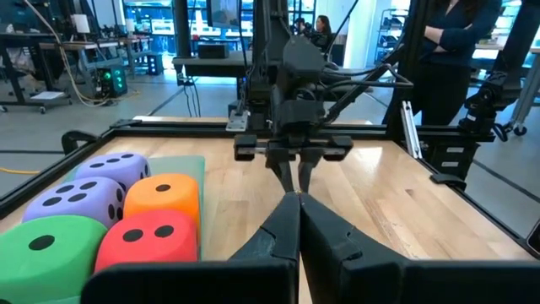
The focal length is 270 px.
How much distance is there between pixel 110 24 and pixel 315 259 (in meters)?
5.456

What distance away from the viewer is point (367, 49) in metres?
5.045

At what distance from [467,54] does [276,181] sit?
4.633ft

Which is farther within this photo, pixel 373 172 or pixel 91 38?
pixel 91 38

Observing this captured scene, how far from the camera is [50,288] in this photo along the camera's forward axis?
0.659 feet

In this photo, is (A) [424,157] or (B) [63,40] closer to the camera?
(A) [424,157]

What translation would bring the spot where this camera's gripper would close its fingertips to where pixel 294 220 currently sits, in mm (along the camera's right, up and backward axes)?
(-4, 0, 29)

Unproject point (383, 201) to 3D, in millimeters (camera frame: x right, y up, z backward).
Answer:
(184, -77, -451)

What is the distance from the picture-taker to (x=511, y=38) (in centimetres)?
63.1

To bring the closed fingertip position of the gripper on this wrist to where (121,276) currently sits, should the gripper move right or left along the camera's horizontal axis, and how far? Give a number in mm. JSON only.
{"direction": "left", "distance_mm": 30}

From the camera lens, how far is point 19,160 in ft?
7.558

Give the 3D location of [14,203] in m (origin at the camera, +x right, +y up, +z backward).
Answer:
(-0.383, -0.072, -0.402)

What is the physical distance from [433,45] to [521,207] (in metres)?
1.468

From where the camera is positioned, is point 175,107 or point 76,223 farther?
point 175,107

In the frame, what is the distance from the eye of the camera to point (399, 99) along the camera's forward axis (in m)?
0.681

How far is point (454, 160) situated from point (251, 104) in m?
0.572

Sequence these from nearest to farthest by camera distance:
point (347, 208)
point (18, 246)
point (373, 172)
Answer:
point (18, 246) → point (347, 208) → point (373, 172)

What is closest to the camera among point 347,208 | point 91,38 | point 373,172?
point 347,208

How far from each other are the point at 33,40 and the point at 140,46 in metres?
1.713

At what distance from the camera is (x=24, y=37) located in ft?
11.235

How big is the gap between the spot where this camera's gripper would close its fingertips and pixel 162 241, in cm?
17.2

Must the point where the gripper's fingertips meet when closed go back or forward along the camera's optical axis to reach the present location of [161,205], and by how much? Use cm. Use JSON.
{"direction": "forward", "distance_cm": 17.7}

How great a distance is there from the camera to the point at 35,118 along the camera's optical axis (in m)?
3.333

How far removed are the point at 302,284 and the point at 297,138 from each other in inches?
7.91

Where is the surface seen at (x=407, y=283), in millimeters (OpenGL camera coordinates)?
(18, -17, -36)

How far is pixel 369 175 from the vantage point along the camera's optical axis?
1.757ft

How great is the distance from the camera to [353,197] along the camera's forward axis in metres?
0.460
